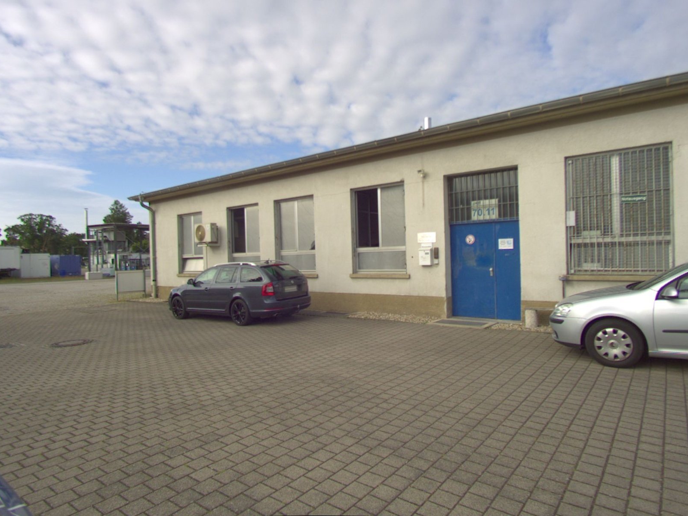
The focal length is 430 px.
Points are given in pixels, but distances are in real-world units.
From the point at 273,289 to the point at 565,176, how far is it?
638 cm

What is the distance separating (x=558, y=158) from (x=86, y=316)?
14.5 metres

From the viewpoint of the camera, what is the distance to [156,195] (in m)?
16.0

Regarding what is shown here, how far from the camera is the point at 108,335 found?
10.3 metres

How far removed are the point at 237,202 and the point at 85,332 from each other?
232 inches

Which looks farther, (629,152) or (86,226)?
(86,226)

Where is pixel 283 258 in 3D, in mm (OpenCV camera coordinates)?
(-1875, 1, 13189)

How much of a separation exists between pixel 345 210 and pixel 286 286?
9.32 ft

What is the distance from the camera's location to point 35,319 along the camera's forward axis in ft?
44.6

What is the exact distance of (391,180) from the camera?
10.7m

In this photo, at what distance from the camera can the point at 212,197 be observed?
15.1m

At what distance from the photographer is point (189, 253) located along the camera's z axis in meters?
16.1

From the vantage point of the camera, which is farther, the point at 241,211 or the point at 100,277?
the point at 100,277

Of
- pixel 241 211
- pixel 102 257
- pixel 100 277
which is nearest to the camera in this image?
pixel 241 211

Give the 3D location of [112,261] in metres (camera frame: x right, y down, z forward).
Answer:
(-31.41, 0.47, 56.58)

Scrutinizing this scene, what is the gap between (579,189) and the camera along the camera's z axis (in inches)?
333

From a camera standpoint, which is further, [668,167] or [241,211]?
[241,211]

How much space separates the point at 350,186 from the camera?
11449mm

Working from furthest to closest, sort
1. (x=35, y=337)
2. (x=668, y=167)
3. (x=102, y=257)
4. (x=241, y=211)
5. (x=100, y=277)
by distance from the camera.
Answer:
(x=102, y=257) > (x=100, y=277) > (x=241, y=211) > (x=35, y=337) > (x=668, y=167)

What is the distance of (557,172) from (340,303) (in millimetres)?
5997

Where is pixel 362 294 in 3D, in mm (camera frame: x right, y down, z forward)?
(482, 922, 11278)

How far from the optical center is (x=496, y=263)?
9.56m

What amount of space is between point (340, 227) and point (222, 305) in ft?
12.2
